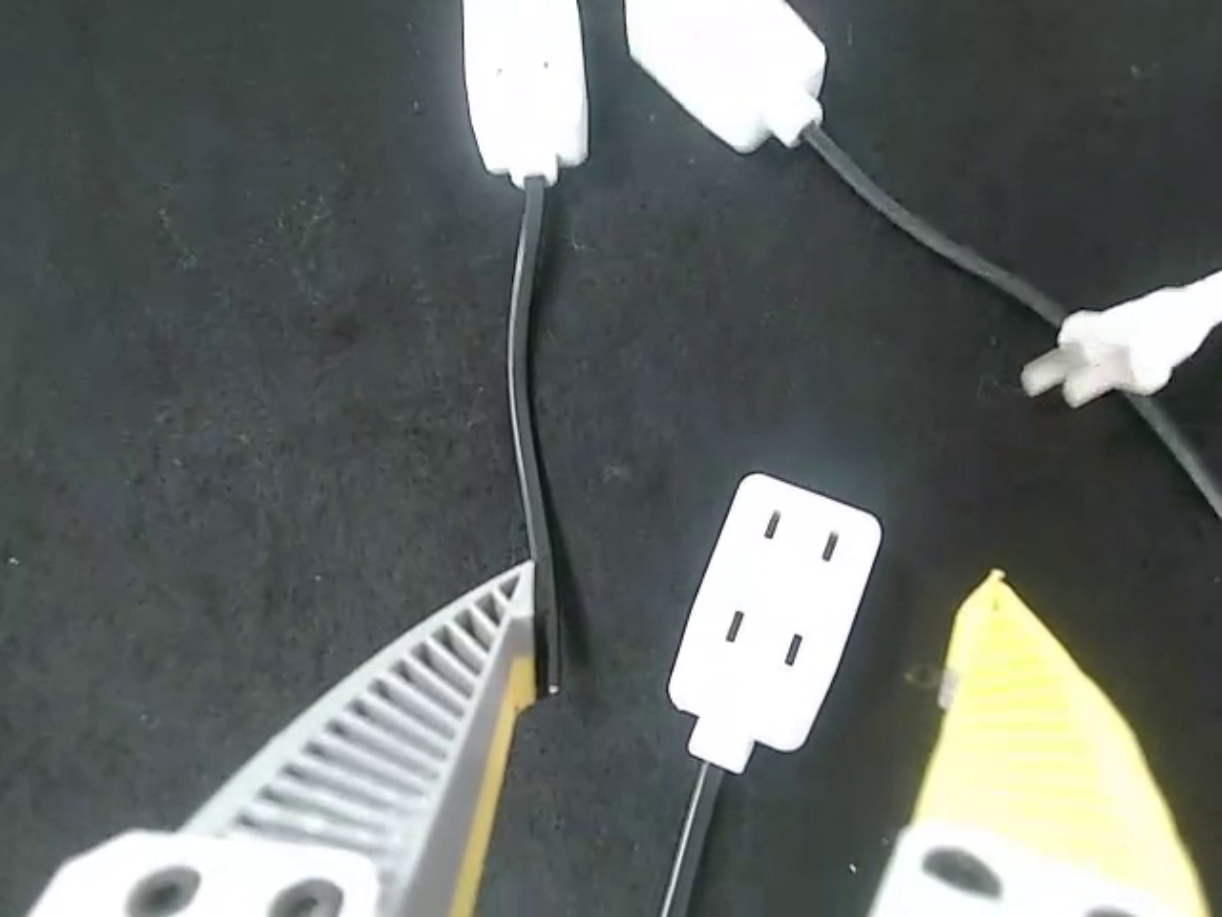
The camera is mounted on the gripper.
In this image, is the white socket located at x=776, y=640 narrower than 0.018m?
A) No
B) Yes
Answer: A
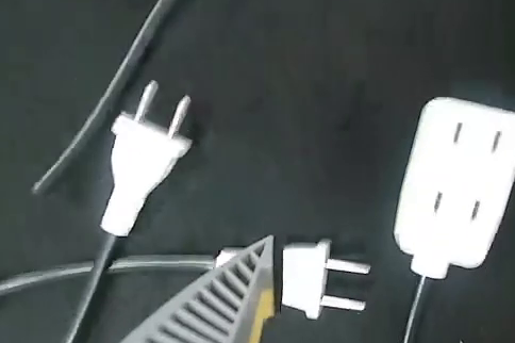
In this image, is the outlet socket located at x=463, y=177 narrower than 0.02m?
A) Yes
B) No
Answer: B
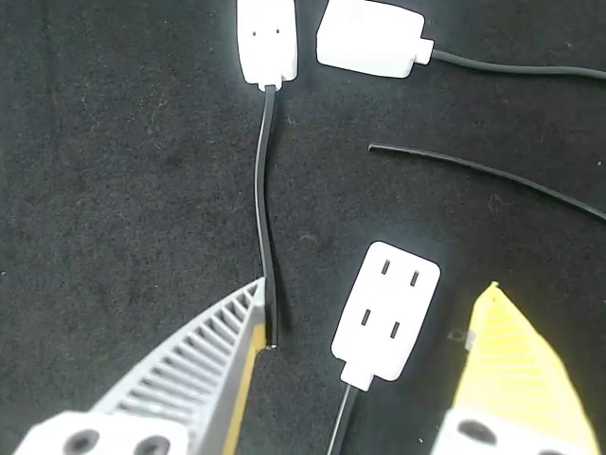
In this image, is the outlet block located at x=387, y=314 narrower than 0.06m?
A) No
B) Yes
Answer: B
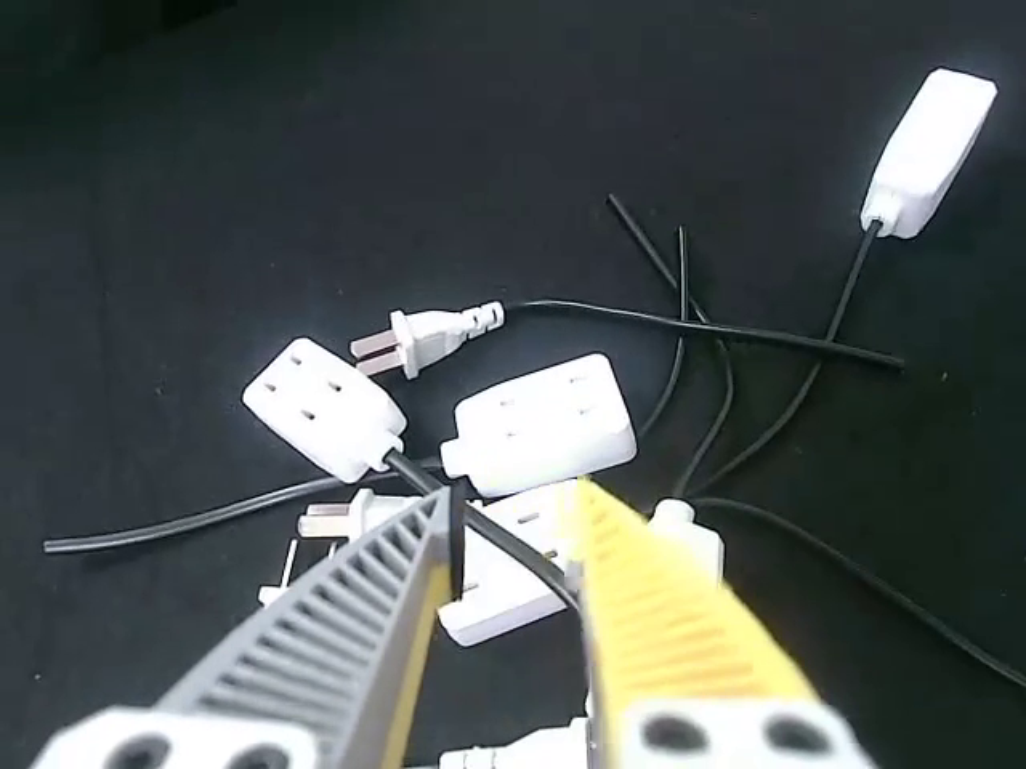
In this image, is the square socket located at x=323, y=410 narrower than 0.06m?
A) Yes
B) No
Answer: A
